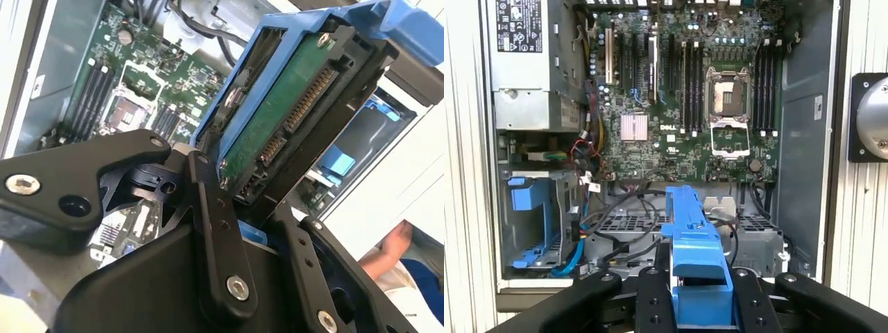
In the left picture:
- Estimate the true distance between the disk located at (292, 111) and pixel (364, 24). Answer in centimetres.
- 4 centimetres.
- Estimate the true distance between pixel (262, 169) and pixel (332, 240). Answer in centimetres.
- 4 centimetres.
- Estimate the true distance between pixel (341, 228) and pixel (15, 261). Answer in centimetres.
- 67 centimetres.
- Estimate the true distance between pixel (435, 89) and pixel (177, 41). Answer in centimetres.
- 31 centimetres.
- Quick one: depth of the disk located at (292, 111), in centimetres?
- 10 centimetres.
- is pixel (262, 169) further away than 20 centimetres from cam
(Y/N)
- N.
